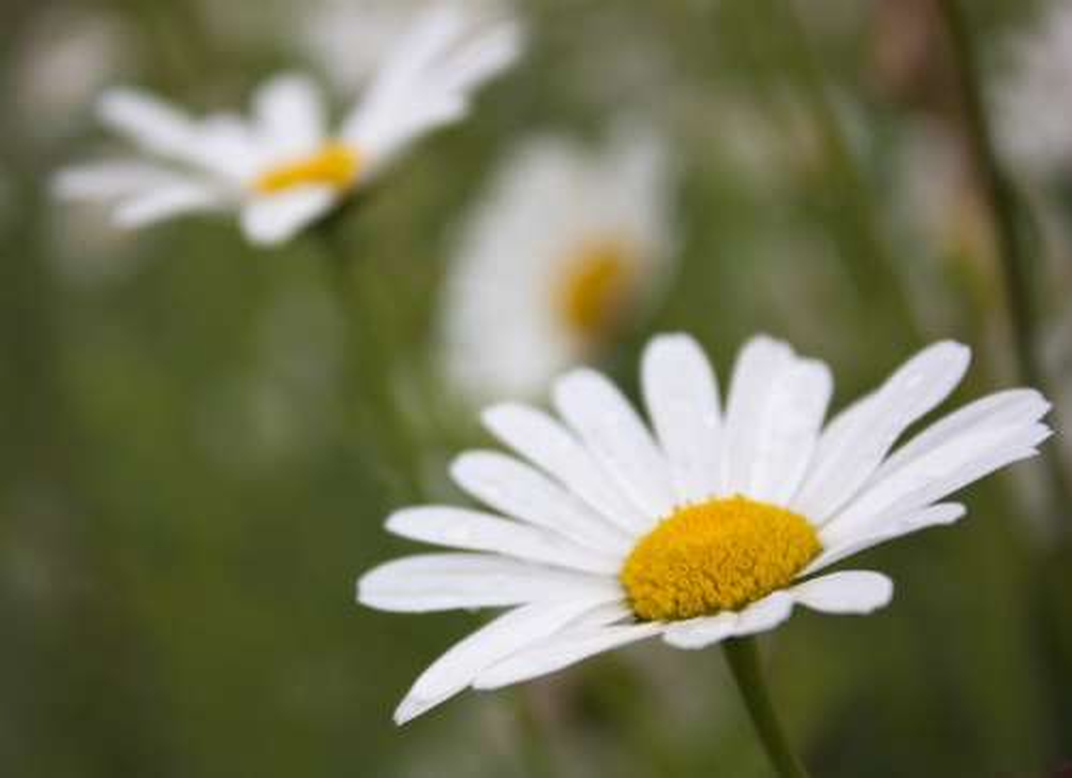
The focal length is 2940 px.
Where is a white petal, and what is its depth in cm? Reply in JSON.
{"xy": [472, 584], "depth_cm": 20.2}
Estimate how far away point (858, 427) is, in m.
0.208
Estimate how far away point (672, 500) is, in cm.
21.5
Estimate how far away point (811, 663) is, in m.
0.305
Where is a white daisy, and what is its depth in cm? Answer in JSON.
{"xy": [687, 509], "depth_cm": 20.9}
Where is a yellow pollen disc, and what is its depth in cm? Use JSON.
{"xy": [717, 558], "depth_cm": 19.6}
